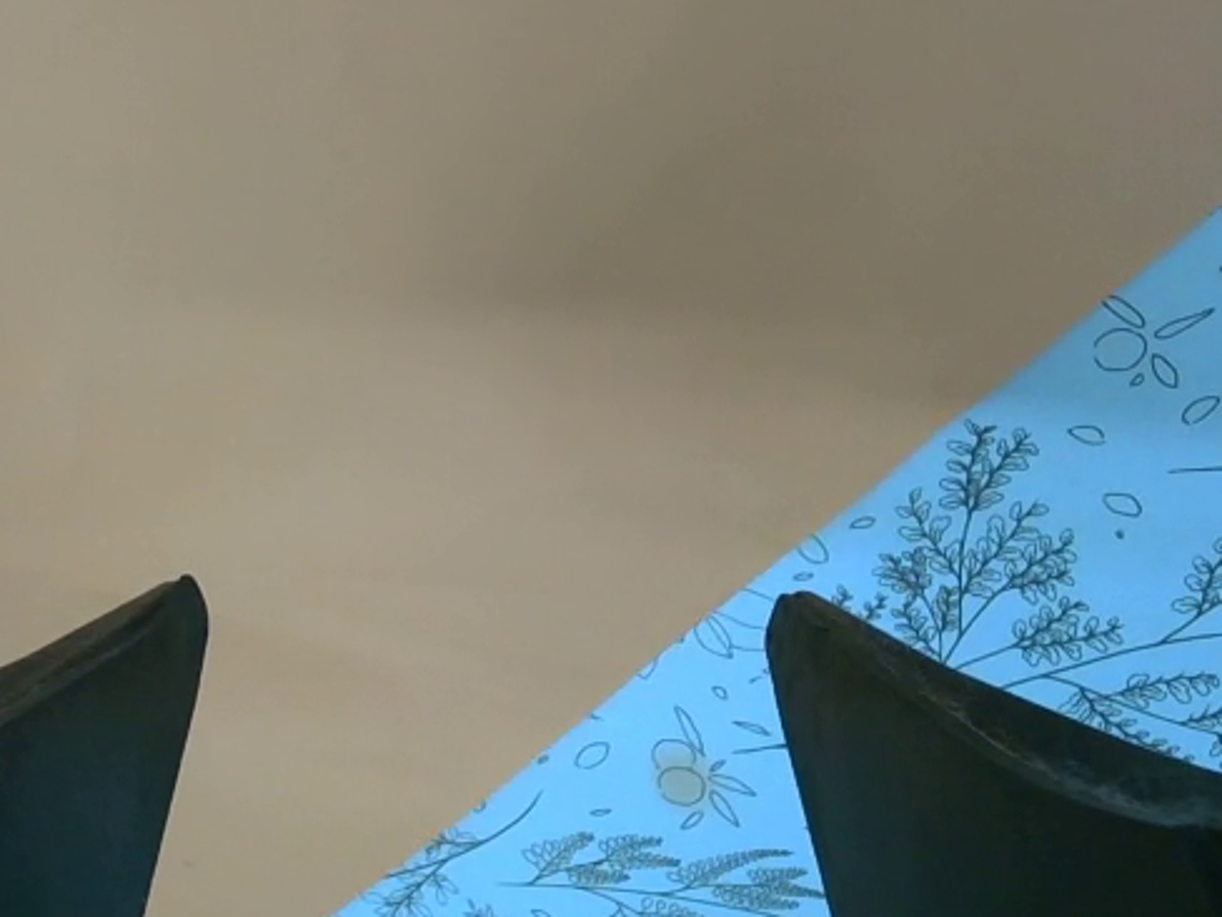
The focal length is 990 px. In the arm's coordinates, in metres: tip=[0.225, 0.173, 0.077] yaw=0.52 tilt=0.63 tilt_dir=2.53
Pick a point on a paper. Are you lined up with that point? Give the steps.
Paper: at (1083, 544)
Going straight down, the gripper lands at: (581, 485)
Offset right in the picture ≈ 0.097 m
Offset up in the picture ≈ -0.004 m
Picture right, in the arm's axes = (cos(yaw), sin(yaw)) = (cos(0.52), sin(0.52)) = (0.868, 0.497)
Picture up, in the arm's axes = (-sin(yaw), cos(yaw)) = (-0.497, 0.868)
Move = offset right × picture right + offset up × picture up = 0.097 × (0.868, 0.497) + (-0.004) × (-0.497, 0.868) = (0.086, 0.045) m
Target = tip + move = (0.225, 0.173) + (0.086, 0.045) = (0.311, 0.218) m
Distance to move = √(0.086² + 0.045²) = 0.097 m
Lined up (within 0.02 m)? 0.097 ≥ 0.02, so no
